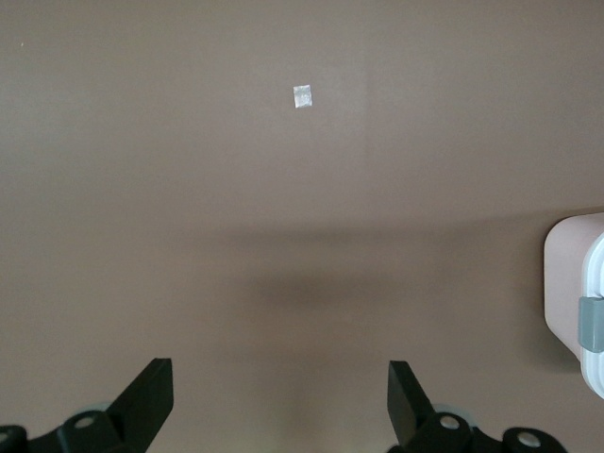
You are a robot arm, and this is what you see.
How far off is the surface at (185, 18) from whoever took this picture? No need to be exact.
It's about 51 cm away.
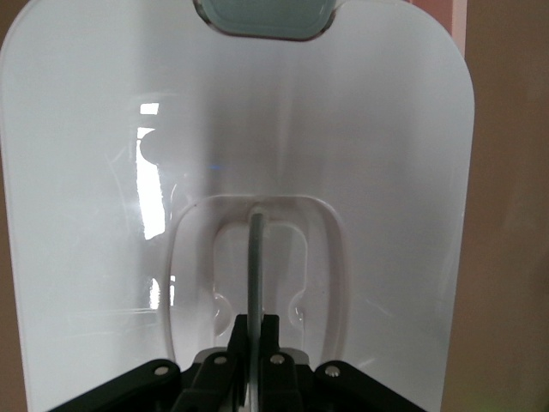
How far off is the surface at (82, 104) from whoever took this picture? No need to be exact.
It's about 16 cm away.
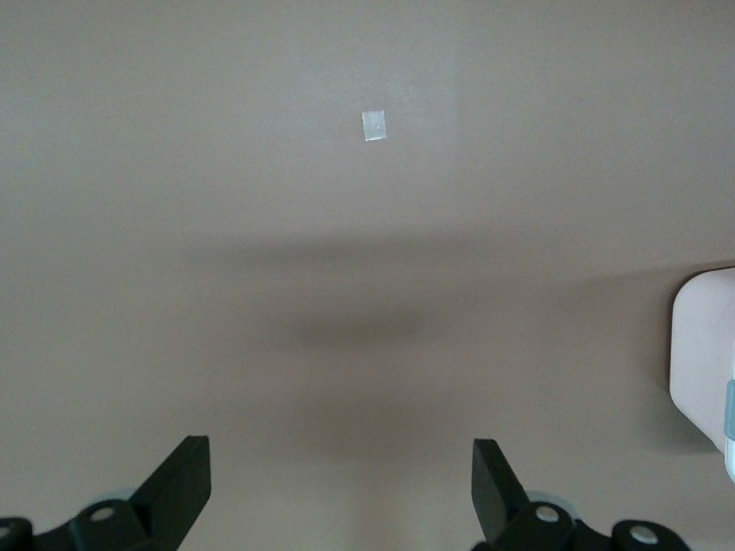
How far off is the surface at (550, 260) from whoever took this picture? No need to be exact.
It's about 53 cm away.
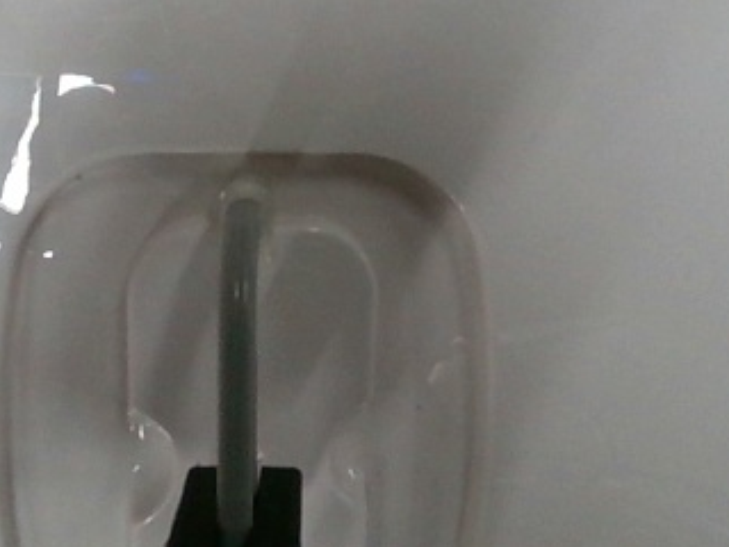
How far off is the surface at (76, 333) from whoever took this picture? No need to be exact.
It's about 18 cm away.
